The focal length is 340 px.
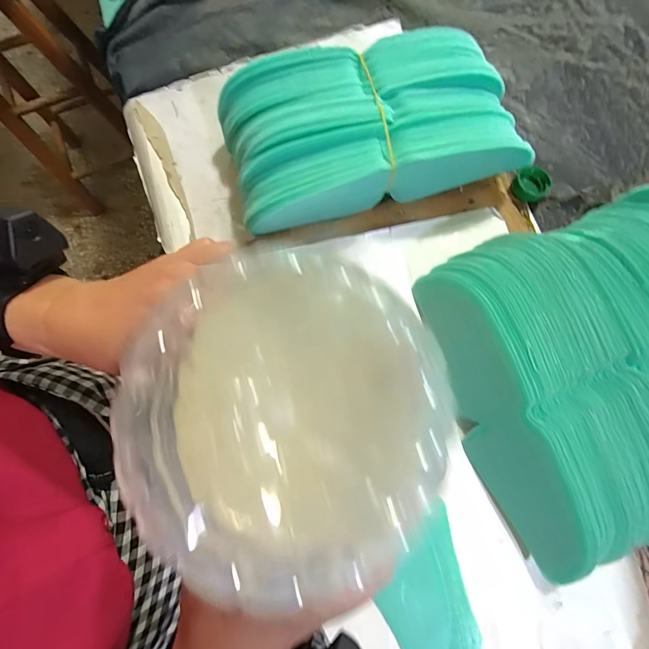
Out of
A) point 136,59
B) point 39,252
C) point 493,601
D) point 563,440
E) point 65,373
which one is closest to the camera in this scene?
point 39,252

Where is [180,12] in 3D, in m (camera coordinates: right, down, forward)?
(-0.148, -0.321, 0.344)

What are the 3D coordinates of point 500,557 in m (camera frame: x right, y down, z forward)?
(0.137, 0.182, 0.261)

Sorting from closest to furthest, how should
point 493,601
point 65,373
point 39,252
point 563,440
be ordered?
point 39,252 → point 563,440 → point 493,601 → point 65,373

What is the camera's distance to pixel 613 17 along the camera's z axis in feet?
1.131

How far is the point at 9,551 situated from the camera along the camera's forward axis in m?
0.167

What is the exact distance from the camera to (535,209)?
1.058 feet

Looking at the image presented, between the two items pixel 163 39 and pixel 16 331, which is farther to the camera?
pixel 163 39

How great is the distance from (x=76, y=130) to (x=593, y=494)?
163.9 cm

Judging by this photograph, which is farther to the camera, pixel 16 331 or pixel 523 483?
pixel 523 483

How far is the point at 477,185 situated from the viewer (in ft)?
1.031

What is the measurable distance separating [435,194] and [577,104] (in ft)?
0.586

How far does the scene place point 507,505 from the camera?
0.256 metres

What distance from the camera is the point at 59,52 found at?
27.61 inches

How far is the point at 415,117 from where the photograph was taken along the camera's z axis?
26.3cm

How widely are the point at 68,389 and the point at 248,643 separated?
0.267 m

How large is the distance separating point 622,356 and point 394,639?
0.267 meters

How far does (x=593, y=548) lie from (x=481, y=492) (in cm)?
7.2

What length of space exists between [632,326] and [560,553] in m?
0.168

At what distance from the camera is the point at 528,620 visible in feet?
0.825

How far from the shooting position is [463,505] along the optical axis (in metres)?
0.267

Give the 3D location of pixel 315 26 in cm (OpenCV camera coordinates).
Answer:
(-0.9, -30.6, 34.4)

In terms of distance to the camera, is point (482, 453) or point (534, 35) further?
point (534, 35)
